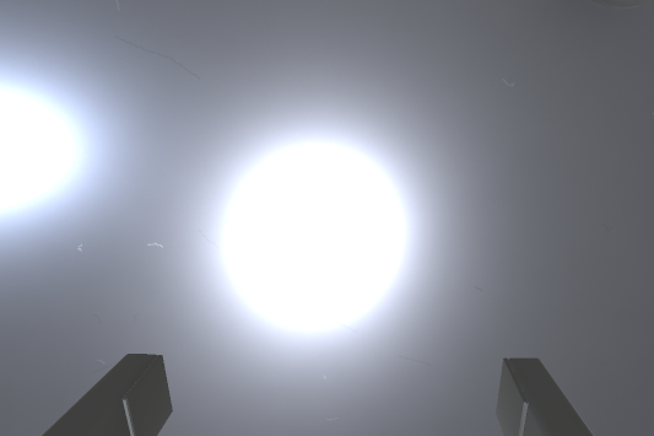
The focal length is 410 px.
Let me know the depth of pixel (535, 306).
Pixel (535, 306) sits about 0.168 meters away.
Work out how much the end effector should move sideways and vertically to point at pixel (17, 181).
Jog 0.119 meters left and 0.042 meters up.
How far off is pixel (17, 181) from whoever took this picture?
0.150 meters or so.
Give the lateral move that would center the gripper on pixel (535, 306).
Best guess: 0.076 meters right.
